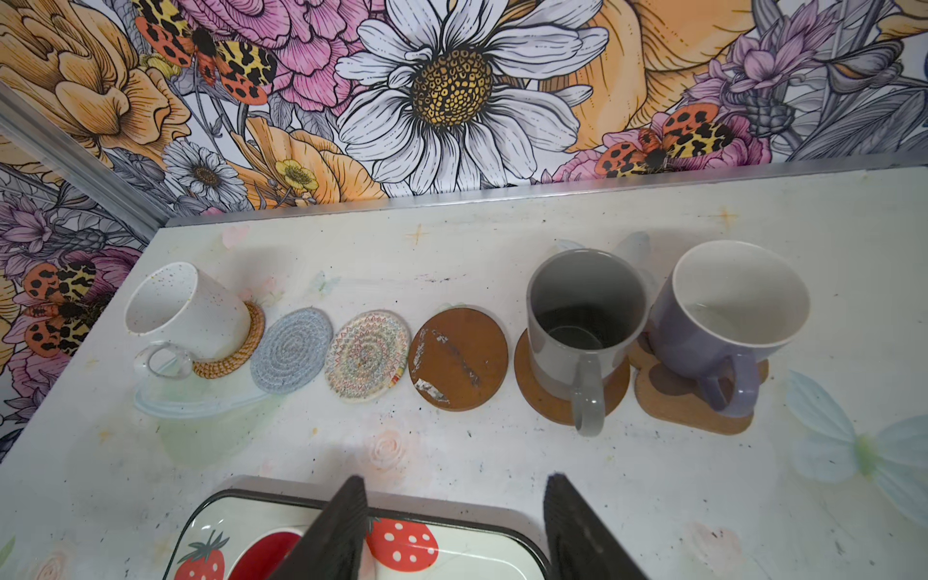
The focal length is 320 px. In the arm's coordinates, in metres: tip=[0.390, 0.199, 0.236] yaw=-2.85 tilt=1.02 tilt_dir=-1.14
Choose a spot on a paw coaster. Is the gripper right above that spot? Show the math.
Paw coaster: pixel (692, 411)
Where the gripper would land: (508, 505)
Gap right in the picture ≈ 0.169 m
Gap up in the picture ≈ 0.065 m
Picture right, in the arm's axes = (cos(yaw), sin(yaw)) = (cos(-2.85), sin(-2.85)) = (-0.958, -0.287)
Picture up, in the arm's axes = (-sin(yaw), cos(yaw)) = (0.287, -0.958)
Move = gap right × picture right + gap up × picture up = 0.169 × (-0.958, -0.287) + 0.065 × (0.287, -0.958) = (-0.143, -0.111) m
New position = tip + move = (0.390, 0.199) + (-0.143, -0.111) = (0.247, 0.088) m
Length of the move = √((-0.143)² + (-0.111)²) = 0.181 m
Lined up (within 0.02 m)? 0.181 ≥ 0.02, so no
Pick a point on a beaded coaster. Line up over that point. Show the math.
Beaded coaster: pixel (366, 356)
Where the gripper would land: (508, 505)
Gap right in the picture ≈ -0.150 m
Gap up in the picture ≈ 0.143 m
Picture right, in the arm's axes = (cos(yaw), sin(yaw)) = (cos(-2.85), sin(-2.85)) = (-0.958, -0.287)
Picture up, in the arm's axes = (-sin(yaw), cos(yaw)) = (0.287, -0.958)
Move = gap right × picture right + gap up × picture up = -0.150 × (-0.958, -0.287) + 0.143 × (0.287, -0.958) = (0.185, -0.094) m
New position = tip + move = (0.390, 0.199) + (0.185, -0.094) = (0.575, 0.105) m
Length of the move = √(0.185² + (-0.094)²) = 0.208 m
Lined up before the move (within 0.02 m)? 0.208 ≥ 0.02, so no
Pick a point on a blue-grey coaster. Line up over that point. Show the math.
Blue-grey coaster: pixel (291, 349)
Where the gripper would land: (508, 505)
Gap right in the picture ≈ -0.254 m
Gap up in the picture ≈ 0.163 m
Picture right, in the arm's axes = (cos(yaw), sin(yaw)) = (cos(-2.85), sin(-2.85)) = (-0.958, -0.287)
Picture up, in the arm's axes = (-sin(yaw), cos(yaw)) = (0.287, -0.958)
Move = gap right × picture right + gap up × picture up = -0.254 × (-0.958, -0.287) + 0.163 × (0.287, -0.958) = (0.290, -0.083) m
New position = tip + move = (0.390, 0.199) + (0.290, -0.083) = (0.680, 0.116) m
Length of the move = √(0.290² + (-0.083)²) = 0.302 m
Lined up before the move (within 0.02 m)? 0.302 ≥ 0.02, so no
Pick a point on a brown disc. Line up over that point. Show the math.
Brown disc: pixel (458, 359)
Where the gripper would land: (508, 505)
Gap right in the picture ≈ -0.041 m
Gap up in the picture ≈ 0.128 m
Picture right, in the arm's axes = (cos(yaw), sin(yaw)) = (cos(-2.85), sin(-2.85)) = (-0.958, -0.287)
Picture up, in the arm's axes = (-sin(yaw), cos(yaw)) = (0.287, -0.958)
Move = gap right × picture right + gap up × picture up = -0.041 × (-0.958, -0.287) + 0.128 × (0.287, -0.958) = (0.076, -0.111) m
New position = tip + move = (0.390, 0.199) + (0.076, -0.111) = (0.466, 0.088) m
Length of the move = √(0.076² + (-0.111)²) = 0.135 m
Lined up before the move (within 0.02 m)? 0.135 ≥ 0.02, so no
